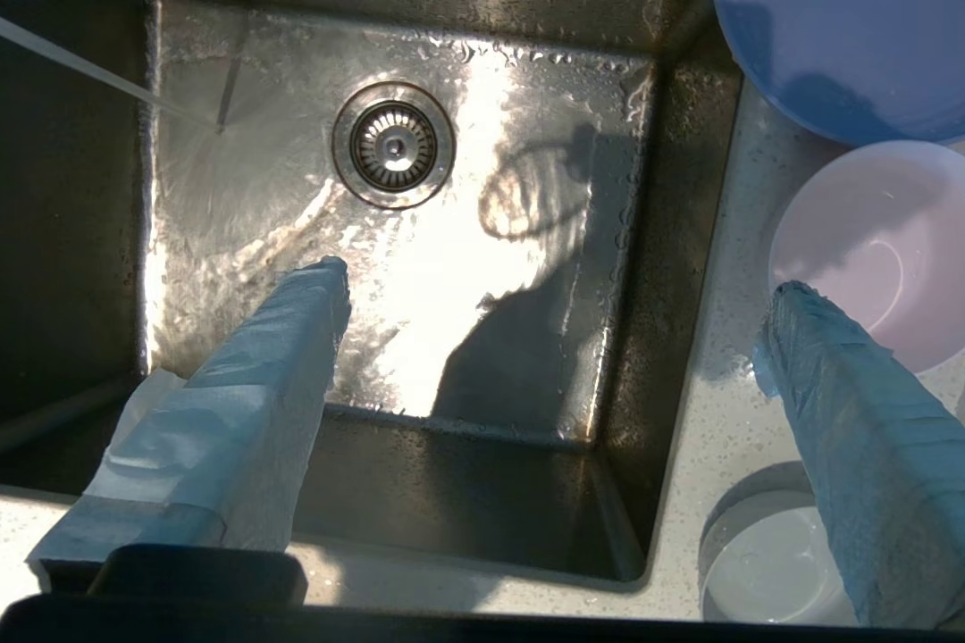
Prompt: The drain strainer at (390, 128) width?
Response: 11.5 cm.

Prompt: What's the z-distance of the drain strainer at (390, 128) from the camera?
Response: 55.1 cm.

